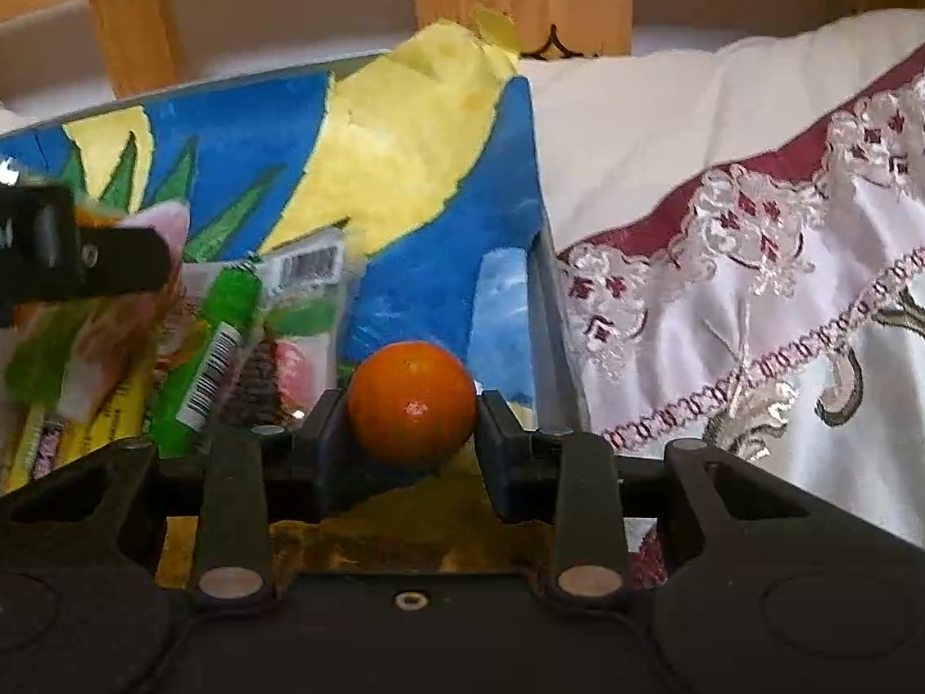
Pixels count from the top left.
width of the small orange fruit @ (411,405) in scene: 27 millimeters
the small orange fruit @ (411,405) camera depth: 124 millimeters
